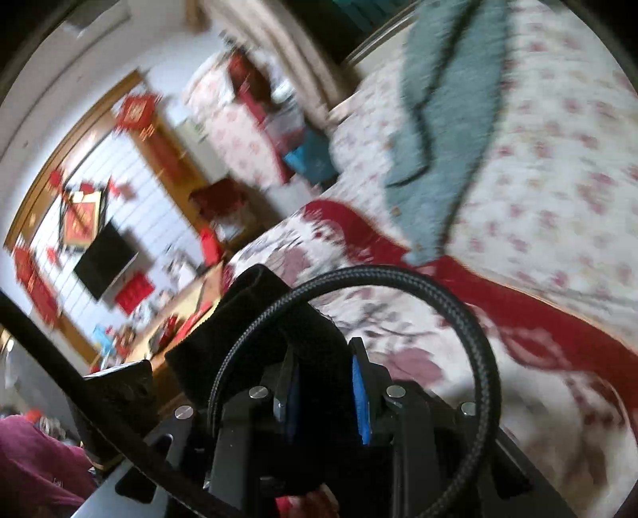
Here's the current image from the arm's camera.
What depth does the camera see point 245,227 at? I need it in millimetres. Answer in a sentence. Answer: Point 245,227 has a depth from the camera of 1621 millimetres.
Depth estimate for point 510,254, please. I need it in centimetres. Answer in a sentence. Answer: The estimated depth of point 510,254 from the camera is 32.5 centimetres.
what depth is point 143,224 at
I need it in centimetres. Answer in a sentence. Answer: Point 143,224 appears at a camera distance of 171.2 centimetres.
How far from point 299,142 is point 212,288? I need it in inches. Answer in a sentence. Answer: The actual distance between point 212,288 and point 299,142 is close to 33.0 inches.
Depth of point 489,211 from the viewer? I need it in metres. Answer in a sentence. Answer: From where the picture was taken, point 489,211 is about 0.350 metres away.
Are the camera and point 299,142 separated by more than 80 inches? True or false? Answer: false
